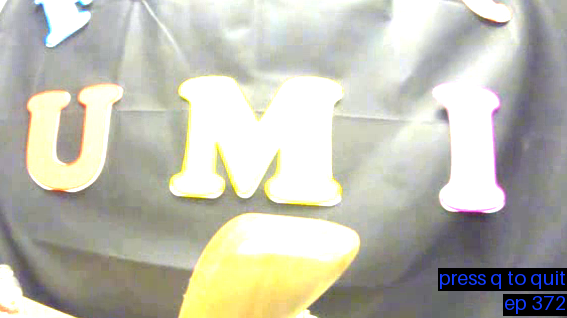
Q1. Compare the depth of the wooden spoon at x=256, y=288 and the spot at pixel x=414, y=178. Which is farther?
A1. the spot at pixel x=414, y=178

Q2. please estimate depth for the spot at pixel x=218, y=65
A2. 75 cm

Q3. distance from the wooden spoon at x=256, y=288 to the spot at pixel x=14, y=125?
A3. 105 cm

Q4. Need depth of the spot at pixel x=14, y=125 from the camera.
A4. 74 cm

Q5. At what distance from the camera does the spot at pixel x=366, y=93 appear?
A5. 71 cm

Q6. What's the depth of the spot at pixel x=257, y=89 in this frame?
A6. 74 cm

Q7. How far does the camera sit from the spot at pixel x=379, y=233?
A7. 64 cm

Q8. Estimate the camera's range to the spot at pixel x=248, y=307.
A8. 7 cm

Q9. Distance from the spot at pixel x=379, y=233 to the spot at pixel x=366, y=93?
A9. 34 cm

